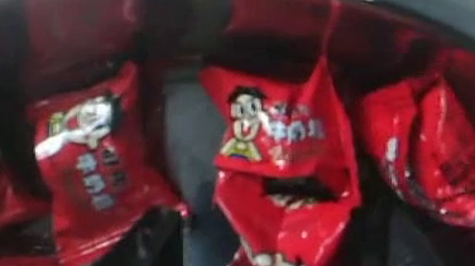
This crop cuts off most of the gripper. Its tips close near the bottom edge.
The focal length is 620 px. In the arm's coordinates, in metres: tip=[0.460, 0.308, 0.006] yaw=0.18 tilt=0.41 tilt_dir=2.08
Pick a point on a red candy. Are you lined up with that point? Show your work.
Red candy: pixel (291, 246)
Where the gripper would land: (289, 252)
Error right in the image ≈ 0.000 m
Error up in the image ≈ 0.002 m
Image right, in the arm's axes = (cos(yaw), sin(yaw)) = (cos(0.18), sin(0.18)) = (0.984, 0.179)
Image up, in the arm's axes = (-sin(yaw), cos(yaw)) = (-0.179, 0.984)
Move = error right × image right + error up × image up = 0.000 × (0.984, 0.179) + 0.002 × (-0.179, 0.984) = (0.000, 0.002) m
Target = tip + move = (0.460, 0.308) + (0.000, 0.002) = (0.460, 0.310) m
Distance to move = √(0.000² + 0.002²) = 0.002 m
Lined up (within 0.02 m)? 0.002 < 0.02, so yes
